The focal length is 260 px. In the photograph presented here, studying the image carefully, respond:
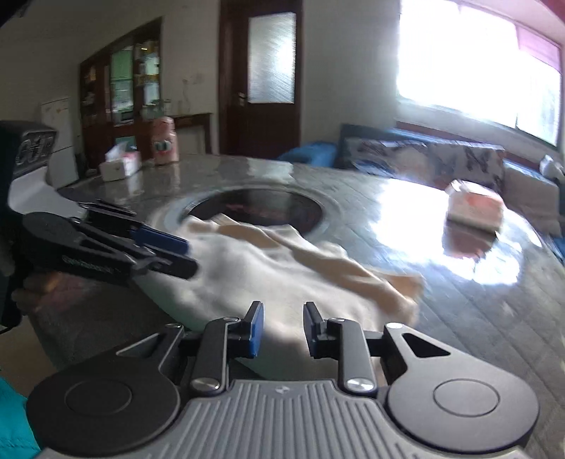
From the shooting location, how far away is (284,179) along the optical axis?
58.0 cm

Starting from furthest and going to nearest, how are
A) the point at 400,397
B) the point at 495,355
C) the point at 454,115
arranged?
the point at 454,115 > the point at 495,355 > the point at 400,397

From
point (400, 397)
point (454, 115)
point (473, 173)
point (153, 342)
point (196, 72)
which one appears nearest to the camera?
point (400, 397)

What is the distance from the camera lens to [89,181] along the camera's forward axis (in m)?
0.64

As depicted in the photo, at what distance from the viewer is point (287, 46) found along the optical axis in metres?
2.04

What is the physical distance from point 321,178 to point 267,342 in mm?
501

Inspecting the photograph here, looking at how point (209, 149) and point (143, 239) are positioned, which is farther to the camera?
point (209, 149)

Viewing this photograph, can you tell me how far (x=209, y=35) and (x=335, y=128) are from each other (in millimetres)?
1638

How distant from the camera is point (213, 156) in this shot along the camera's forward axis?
80.5 cm

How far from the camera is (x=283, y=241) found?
0.940ft

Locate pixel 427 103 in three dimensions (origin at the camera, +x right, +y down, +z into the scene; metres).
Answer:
(1.432, -1.390, 2.028)

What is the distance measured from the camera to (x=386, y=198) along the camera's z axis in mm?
491

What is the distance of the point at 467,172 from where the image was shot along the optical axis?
4.778 ft

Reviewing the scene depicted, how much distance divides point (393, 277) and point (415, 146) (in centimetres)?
175.2

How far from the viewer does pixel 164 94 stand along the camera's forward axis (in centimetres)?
240.5

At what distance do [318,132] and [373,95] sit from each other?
0.56m

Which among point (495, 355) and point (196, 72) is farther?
point (196, 72)

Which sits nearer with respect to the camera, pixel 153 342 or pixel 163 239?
pixel 153 342

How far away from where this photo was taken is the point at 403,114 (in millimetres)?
2159

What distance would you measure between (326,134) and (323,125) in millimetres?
76

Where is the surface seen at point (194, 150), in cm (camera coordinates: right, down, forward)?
(-92.0, -97.5, 249.0)

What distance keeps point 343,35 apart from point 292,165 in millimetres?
1770

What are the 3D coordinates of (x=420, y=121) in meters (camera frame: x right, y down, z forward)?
(1.349, -1.210, 2.112)
